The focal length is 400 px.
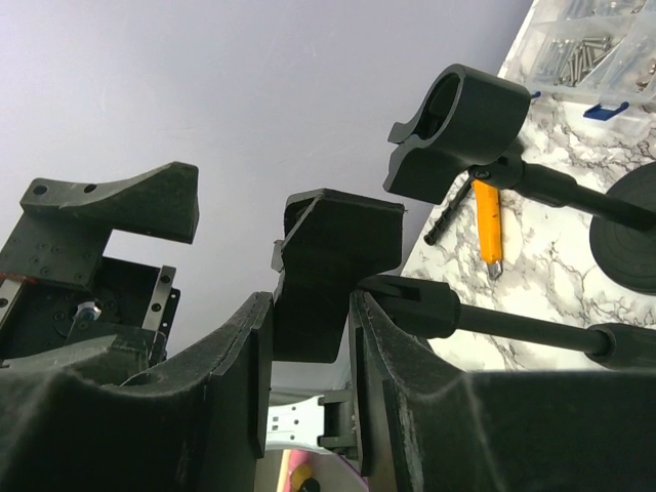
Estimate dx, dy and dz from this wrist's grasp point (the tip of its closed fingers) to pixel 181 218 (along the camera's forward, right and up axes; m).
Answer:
(0.088, -0.082, 0.037)

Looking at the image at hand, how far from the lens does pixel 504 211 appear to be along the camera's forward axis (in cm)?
49.6

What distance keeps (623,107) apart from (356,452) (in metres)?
0.44

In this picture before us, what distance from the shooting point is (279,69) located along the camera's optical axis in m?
0.56

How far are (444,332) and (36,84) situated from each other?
1.997 ft

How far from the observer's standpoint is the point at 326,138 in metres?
0.62

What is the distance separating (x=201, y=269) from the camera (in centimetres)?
69.6

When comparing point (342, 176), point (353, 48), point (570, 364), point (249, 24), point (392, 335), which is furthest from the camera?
point (342, 176)

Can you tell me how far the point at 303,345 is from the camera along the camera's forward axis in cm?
14.6

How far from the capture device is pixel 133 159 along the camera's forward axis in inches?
23.17

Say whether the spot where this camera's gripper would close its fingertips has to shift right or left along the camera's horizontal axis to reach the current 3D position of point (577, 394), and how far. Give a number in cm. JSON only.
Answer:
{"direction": "right", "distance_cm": 2.6}

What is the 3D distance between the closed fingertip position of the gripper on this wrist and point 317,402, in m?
0.39

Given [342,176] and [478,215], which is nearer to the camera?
[478,215]

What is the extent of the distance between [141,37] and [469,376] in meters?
0.61

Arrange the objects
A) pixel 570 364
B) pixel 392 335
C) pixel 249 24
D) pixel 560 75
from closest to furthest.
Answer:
pixel 392 335 < pixel 570 364 < pixel 560 75 < pixel 249 24

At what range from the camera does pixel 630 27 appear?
381 millimetres

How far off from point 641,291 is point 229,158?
52.6 centimetres

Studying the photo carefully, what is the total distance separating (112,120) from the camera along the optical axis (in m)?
0.56

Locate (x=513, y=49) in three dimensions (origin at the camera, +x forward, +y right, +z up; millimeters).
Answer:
(549, 251, 274)

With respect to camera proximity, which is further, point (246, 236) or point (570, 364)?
point (246, 236)

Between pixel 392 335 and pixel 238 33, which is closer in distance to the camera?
pixel 392 335

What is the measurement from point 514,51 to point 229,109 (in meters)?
0.41

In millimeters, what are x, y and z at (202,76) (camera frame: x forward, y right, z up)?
(550, -177, 236)

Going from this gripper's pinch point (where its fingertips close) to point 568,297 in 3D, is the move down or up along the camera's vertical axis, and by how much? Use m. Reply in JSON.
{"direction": "down", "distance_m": 0.028}

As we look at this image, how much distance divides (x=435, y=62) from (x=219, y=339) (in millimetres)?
604

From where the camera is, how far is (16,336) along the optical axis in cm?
22.2

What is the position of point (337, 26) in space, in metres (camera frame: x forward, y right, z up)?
(0.549, 0.009, 0.305)
